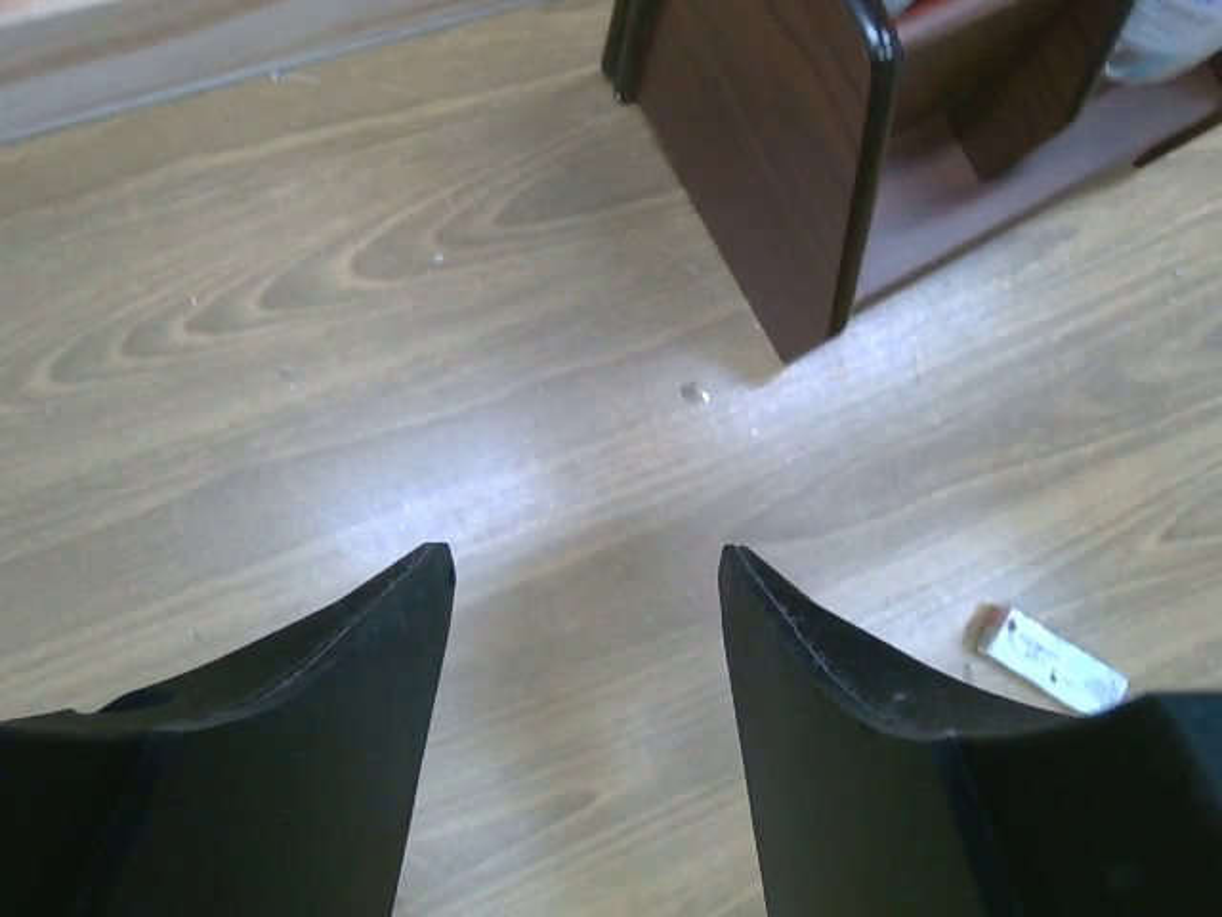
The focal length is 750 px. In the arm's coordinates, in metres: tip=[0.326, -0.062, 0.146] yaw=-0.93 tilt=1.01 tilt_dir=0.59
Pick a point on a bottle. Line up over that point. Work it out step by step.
Bottle: pixel (1169, 37)
Spot straight below the gripper: (568, 564)
Gap right in the image ≈ 0.159 m
Gap up in the image ≈ 0.141 m
Image right, in the arm's axes = (cos(yaw), sin(yaw)) = (cos(-0.93), sin(-0.93)) = (0.598, -0.802)
Image up, in the arm's axes = (-sin(yaw), cos(yaw)) = (0.802, 0.598)
Move = gap right × image right + gap up × image up = 0.159 × (0.598, -0.802) + 0.141 × (0.802, 0.598) = (0.208, -0.043) m
Goal = tip + move = (0.326, -0.062) + (0.208, -0.043) = (0.534, -0.105) m
Length of the move = √(0.208² + (-0.043)²) = 0.212 m
Lined up to begin with (within 0.02 m)? 0.212 ≥ 0.02, so no
